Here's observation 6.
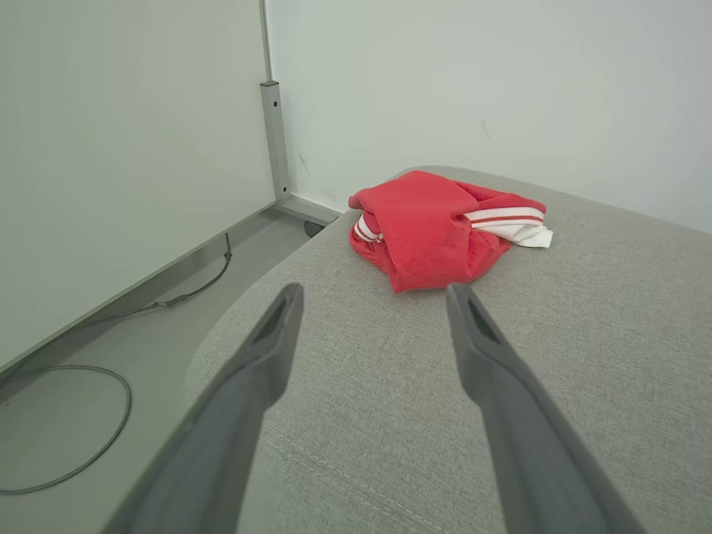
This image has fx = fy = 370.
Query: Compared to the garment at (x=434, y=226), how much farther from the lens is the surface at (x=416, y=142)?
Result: 17.7 inches
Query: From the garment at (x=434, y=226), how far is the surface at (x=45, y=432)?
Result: 24.5 inches
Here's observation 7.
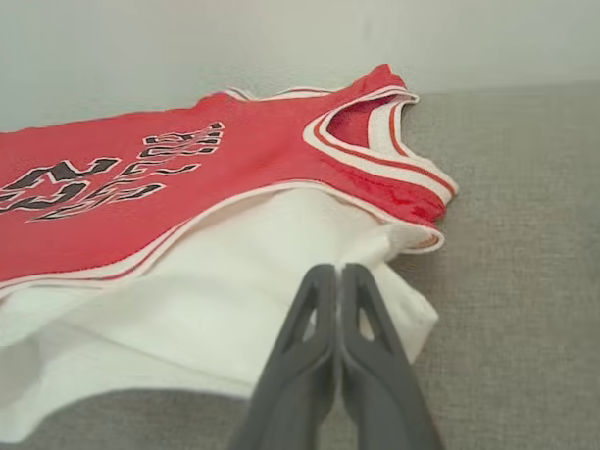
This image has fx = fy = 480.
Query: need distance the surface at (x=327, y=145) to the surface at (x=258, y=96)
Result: 12.0 inches
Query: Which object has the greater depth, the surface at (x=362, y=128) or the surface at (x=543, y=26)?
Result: the surface at (x=543, y=26)
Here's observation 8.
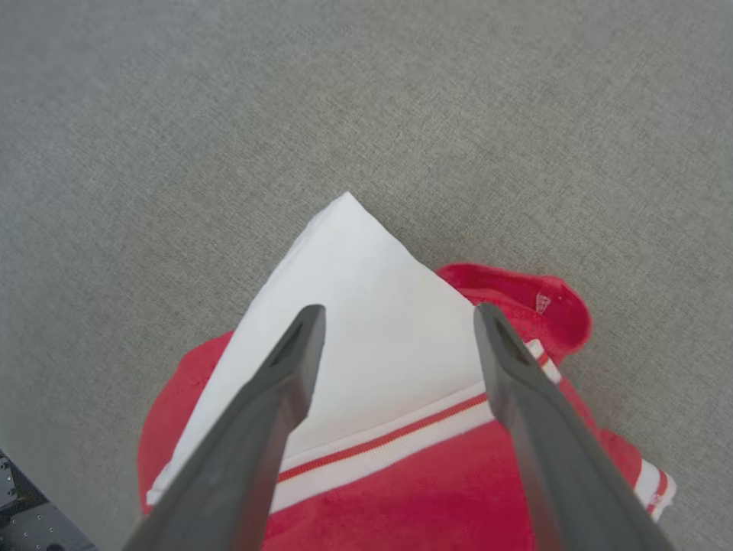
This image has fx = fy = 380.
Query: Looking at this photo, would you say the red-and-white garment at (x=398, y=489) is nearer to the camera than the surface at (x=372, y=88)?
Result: yes
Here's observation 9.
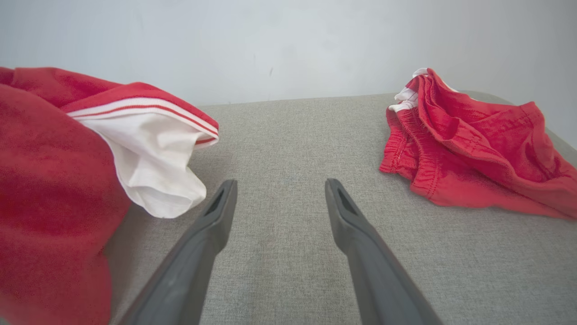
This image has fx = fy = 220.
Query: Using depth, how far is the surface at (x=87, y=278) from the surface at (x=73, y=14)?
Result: 22.9 inches
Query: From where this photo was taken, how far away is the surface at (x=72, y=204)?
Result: 5.1 inches
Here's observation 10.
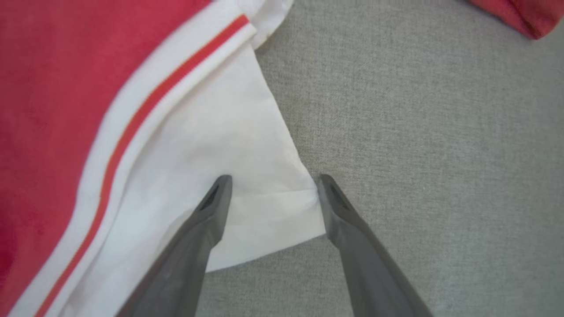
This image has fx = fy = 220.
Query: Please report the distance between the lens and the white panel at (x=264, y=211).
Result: 3.9 inches
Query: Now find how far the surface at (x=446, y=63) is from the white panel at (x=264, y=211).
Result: 5.1 inches
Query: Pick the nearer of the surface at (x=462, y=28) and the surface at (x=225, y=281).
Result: the surface at (x=225, y=281)
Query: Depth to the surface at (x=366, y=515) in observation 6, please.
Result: 8.6 inches
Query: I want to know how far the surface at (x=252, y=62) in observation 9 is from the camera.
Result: 19.0 inches
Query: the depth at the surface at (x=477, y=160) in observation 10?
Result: 4.4 inches
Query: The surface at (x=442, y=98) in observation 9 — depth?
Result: 7.9 inches
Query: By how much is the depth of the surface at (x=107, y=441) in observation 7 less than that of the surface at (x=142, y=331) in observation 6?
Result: 20.2 inches
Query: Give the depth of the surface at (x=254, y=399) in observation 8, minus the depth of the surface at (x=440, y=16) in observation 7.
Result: -13.9 inches
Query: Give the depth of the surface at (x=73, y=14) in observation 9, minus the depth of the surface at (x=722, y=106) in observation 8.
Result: 10.6 inches
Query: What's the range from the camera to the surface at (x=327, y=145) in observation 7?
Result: 10.0 inches
